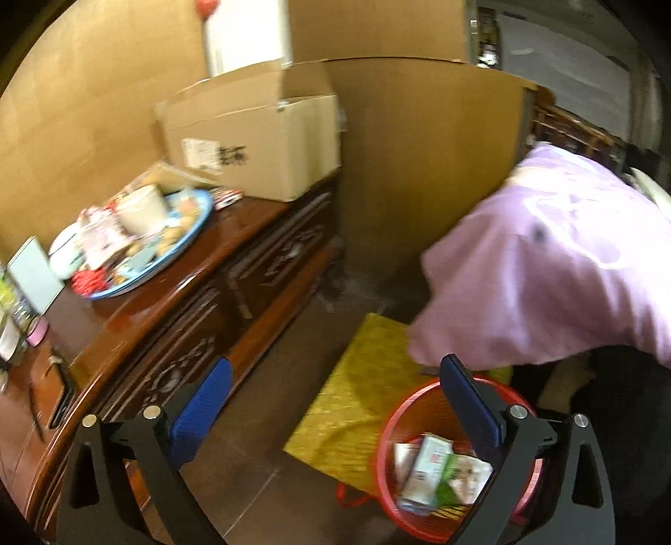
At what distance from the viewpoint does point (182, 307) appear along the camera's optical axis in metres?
0.322

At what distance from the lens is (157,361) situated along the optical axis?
0.960 feet

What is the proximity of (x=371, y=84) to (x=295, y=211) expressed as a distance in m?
0.332

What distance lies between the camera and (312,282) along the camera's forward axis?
2.070ft

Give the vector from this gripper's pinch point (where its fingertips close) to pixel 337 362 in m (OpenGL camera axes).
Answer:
(0.003, -0.175, -0.549)

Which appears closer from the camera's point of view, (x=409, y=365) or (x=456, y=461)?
(x=456, y=461)

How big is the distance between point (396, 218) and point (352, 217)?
13.2 centimetres

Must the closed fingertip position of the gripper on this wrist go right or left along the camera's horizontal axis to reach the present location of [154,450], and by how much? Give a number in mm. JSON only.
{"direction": "left", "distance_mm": 50}

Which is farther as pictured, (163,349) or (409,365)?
(409,365)

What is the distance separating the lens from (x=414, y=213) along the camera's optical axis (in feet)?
1.947

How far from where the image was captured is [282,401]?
1.983ft

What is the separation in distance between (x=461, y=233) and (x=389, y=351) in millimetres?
294

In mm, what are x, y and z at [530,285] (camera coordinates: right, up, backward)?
(199, -1, -210)

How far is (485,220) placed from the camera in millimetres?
261

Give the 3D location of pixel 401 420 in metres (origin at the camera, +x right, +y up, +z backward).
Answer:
(0.082, -0.173, -0.289)

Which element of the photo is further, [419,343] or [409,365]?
[409,365]

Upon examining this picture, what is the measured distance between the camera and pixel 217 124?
0.380 metres

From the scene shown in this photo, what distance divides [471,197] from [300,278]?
1.412 ft

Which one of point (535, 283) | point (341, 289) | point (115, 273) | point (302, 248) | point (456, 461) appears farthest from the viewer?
point (341, 289)

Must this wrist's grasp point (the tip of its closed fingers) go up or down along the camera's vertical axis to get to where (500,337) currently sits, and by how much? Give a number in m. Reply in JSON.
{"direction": "down", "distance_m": 0.022}

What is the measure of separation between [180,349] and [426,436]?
1.235 ft

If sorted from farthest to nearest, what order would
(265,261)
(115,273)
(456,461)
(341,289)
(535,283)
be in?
(341,289)
(265,261)
(115,273)
(456,461)
(535,283)

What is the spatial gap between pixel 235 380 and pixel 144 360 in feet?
0.719

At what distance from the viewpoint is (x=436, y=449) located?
283 mm

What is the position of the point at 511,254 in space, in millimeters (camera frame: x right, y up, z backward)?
(178, 31, -217)

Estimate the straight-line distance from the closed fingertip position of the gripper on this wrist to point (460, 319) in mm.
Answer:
207

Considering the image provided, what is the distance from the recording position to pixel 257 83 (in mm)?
302
